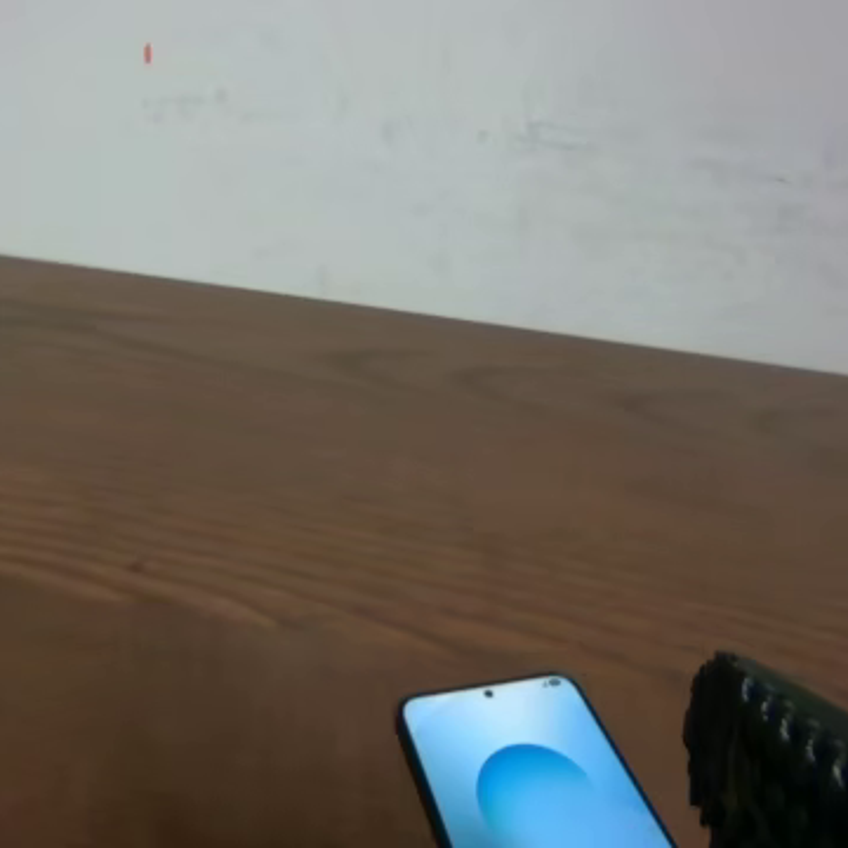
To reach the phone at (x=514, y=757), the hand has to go right.
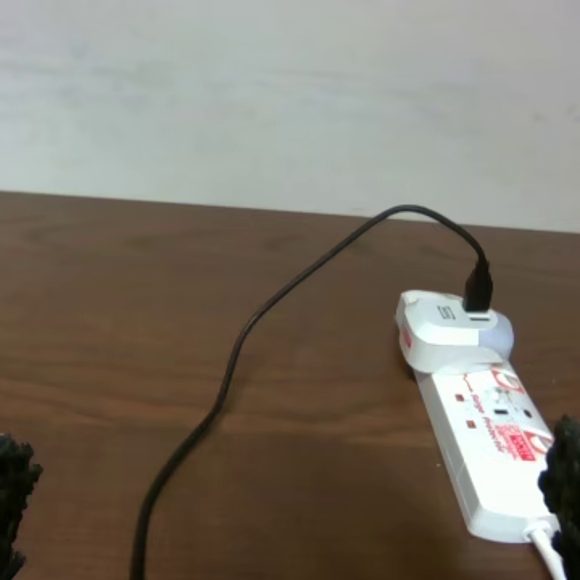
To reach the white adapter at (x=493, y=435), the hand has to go right.
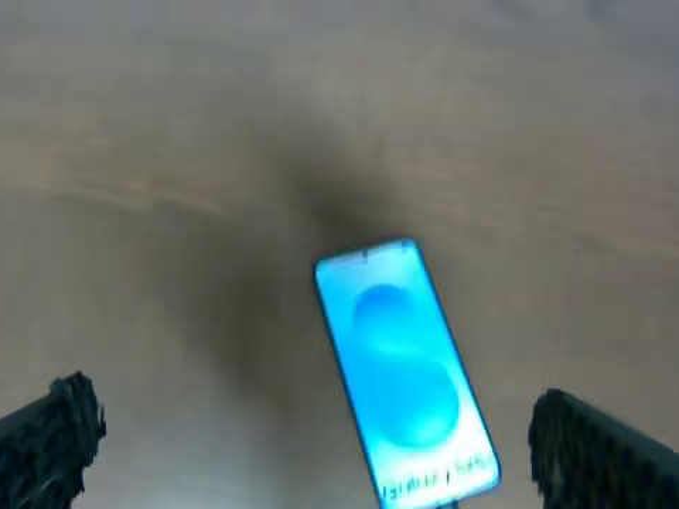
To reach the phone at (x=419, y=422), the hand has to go right.
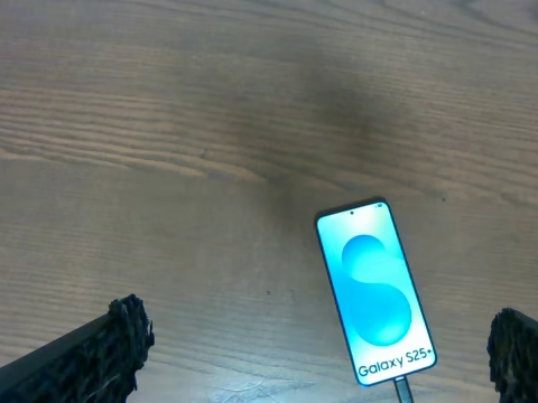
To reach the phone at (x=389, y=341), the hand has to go right.
